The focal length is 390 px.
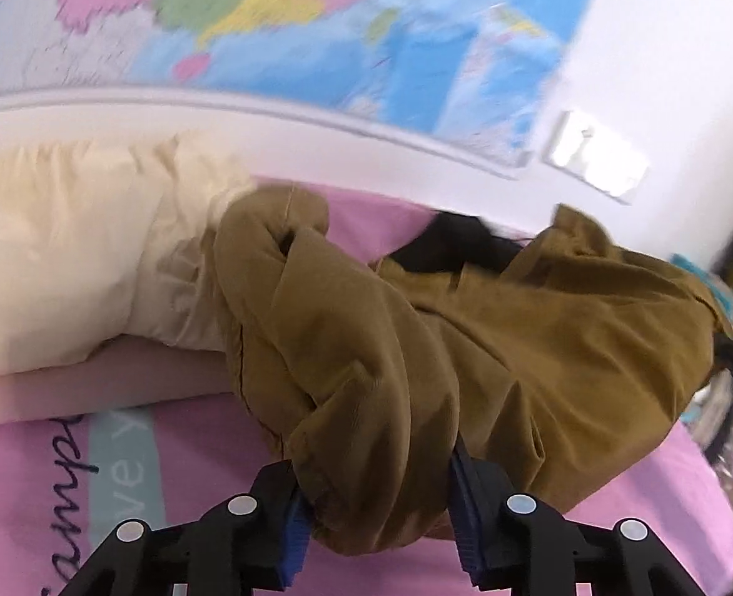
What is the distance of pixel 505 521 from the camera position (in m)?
0.07

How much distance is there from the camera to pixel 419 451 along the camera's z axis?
0.333 ft

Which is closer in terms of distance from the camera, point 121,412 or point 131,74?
point 121,412

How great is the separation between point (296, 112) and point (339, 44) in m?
0.09

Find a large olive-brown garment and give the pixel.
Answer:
(441, 337)

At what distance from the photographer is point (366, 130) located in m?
0.40

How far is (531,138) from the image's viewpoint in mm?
467

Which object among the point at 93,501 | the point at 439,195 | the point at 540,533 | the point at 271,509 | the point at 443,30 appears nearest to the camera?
the point at 540,533

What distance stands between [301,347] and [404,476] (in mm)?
47

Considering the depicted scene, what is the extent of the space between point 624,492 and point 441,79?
49.3 cm

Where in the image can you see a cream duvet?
(4, 256)

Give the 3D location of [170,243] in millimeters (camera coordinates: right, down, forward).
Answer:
(-124, -37, 221)

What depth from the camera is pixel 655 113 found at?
0.46 m

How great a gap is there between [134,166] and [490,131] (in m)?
0.41

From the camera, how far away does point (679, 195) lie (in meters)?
0.59

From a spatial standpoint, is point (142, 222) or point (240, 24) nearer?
point (142, 222)

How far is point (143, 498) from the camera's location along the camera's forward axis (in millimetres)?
175

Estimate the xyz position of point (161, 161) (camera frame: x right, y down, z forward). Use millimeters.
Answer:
(-168, -115, 271)

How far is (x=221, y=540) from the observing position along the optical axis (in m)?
0.07
